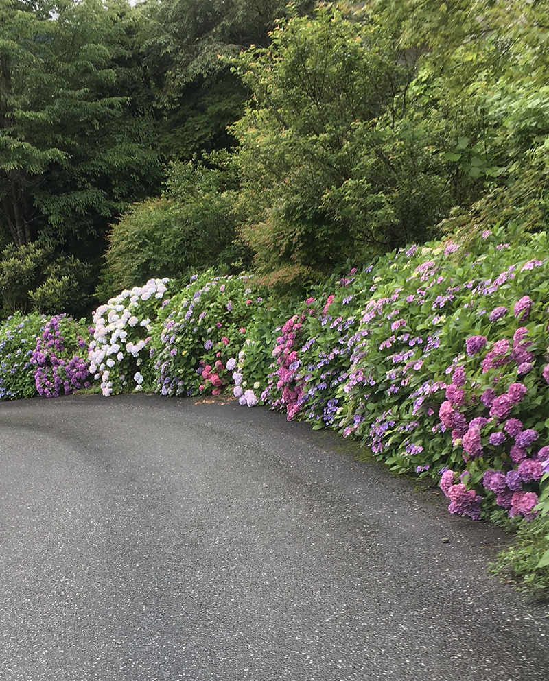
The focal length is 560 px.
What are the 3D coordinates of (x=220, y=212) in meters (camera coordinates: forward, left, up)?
(9.02, 0.87, 2.07)

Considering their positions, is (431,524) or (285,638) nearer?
(285,638)

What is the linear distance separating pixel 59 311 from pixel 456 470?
12.3m

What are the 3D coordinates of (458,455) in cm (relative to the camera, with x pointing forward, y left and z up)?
(285, -94, -59)

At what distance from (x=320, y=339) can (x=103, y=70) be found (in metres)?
13.5

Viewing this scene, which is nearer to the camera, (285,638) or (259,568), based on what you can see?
(285,638)

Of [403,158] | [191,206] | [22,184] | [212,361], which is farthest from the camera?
[22,184]

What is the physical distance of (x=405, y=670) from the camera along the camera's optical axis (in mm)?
1786

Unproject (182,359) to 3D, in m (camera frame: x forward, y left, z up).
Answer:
(6.50, 1.07, -0.22)

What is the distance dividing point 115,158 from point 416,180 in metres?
11.4

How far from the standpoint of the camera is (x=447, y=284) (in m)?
3.54

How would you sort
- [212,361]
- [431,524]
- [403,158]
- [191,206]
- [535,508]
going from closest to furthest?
1. [535,508]
2. [431,524]
3. [403,158]
4. [212,361]
5. [191,206]

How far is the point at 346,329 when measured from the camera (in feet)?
14.4

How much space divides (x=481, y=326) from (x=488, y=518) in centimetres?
100

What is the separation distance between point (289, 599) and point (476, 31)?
9.91 feet

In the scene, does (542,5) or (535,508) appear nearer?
(535,508)

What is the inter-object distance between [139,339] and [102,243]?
9.18 metres

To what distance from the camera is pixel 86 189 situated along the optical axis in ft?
49.5

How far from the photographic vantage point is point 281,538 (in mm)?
2732

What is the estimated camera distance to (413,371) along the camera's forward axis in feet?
10.7

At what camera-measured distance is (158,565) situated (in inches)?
102

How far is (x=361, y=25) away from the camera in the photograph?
554 cm

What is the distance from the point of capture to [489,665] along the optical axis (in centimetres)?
176
